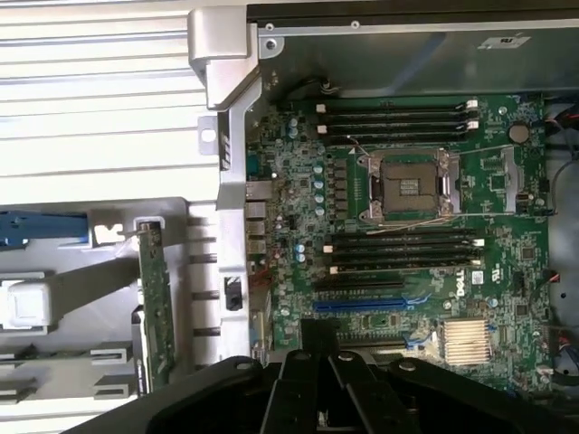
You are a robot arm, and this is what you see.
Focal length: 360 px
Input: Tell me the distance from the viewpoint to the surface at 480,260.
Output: 358 millimeters
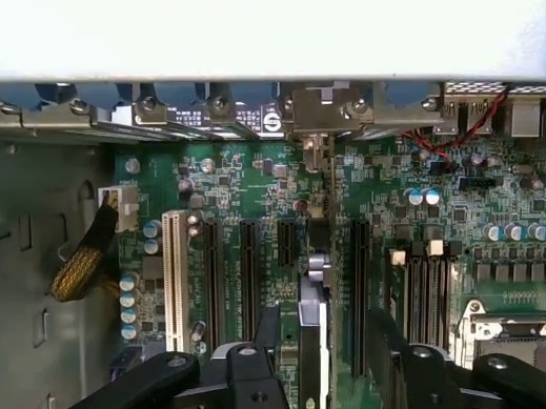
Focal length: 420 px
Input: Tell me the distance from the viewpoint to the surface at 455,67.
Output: 76 millimeters
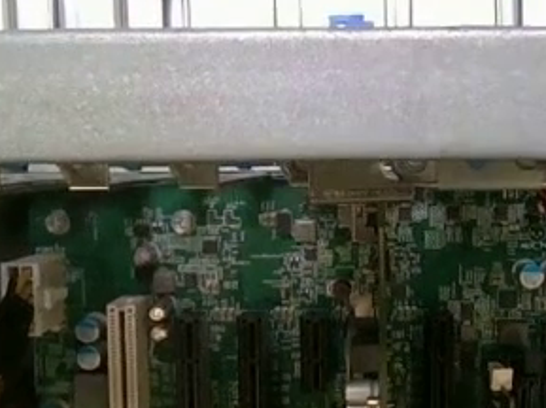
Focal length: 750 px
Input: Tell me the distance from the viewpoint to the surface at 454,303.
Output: 244 millimeters
